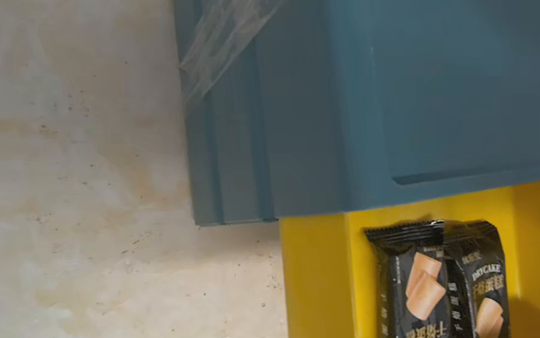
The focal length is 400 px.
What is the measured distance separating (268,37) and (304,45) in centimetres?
2.9

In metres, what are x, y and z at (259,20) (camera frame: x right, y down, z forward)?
(-0.004, -0.059, 0.170)

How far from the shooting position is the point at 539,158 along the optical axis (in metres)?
0.17

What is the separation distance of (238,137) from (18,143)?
0.17m

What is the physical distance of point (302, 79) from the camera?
0.481 feet

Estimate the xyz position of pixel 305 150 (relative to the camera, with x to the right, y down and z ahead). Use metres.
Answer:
(0.014, -0.006, 0.149)

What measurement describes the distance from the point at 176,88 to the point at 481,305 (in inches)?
10.42

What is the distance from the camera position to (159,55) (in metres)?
0.34

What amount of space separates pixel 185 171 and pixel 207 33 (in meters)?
0.13

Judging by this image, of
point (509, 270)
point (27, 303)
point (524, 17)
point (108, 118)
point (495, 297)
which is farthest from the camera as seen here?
point (108, 118)

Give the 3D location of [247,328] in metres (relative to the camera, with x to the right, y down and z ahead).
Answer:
(-0.017, 0.125, 0.344)

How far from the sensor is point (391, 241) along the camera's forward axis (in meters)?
0.21

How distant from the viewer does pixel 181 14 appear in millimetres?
304

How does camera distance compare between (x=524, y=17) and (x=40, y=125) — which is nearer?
(x=524, y=17)

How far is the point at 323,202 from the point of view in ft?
0.47

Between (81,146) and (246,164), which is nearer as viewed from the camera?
(246,164)

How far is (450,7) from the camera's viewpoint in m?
0.16

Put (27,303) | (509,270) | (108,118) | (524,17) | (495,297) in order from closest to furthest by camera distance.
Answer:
1. (524,17)
2. (495,297)
3. (509,270)
4. (27,303)
5. (108,118)

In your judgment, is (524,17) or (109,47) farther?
(109,47)

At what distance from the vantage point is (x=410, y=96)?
0.468 feet

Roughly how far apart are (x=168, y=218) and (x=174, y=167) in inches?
1.49

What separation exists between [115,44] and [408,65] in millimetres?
253

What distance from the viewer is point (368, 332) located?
0.21 meters
